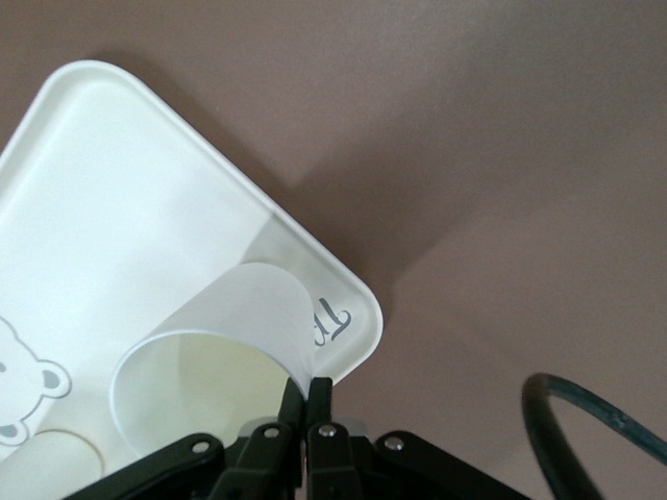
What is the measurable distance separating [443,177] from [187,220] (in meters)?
0.140

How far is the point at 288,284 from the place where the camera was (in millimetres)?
199

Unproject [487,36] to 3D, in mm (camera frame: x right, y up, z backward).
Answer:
(71, 101, -187)

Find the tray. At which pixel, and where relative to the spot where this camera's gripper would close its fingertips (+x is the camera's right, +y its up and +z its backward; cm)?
(125, 199), offset (-10.5, 8.8, -5.6)

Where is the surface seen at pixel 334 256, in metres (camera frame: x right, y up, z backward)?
(-0.001, -0.003, -0.224)

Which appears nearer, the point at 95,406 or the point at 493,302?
the point at 493,302

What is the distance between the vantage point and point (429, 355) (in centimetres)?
24.8

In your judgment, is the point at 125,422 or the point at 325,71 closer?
the point at 125,422

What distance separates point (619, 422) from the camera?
0.843 ft

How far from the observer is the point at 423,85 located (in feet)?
0.642

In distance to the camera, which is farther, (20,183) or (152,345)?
(20,183)

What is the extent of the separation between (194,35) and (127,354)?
150 mm

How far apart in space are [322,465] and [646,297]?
224mm

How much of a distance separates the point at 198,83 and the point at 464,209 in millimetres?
151

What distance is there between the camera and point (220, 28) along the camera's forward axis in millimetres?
192

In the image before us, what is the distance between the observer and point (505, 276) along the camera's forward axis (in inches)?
8.96

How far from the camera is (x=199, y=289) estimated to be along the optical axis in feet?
0.779

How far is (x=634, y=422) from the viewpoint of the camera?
0.843 ft
